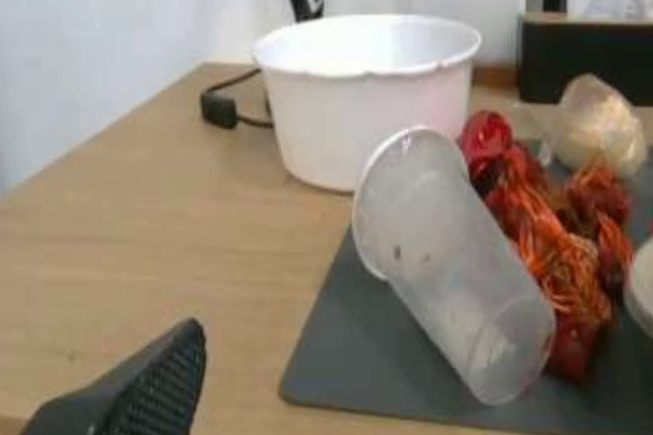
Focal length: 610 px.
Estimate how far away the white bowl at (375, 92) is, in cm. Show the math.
Real span ≈ 18.2 cm
Edge pixels: (274, 120), (470, 66)
Apparent span = √((470 - 274)² + (120 - 66)²) = 203 px
Depth = focal length × real span / apparent span = 610 × 18.2 / 203 = 54.7 cm
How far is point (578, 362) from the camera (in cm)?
34.5
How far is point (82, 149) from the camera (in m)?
0.66
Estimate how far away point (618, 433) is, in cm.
31.9
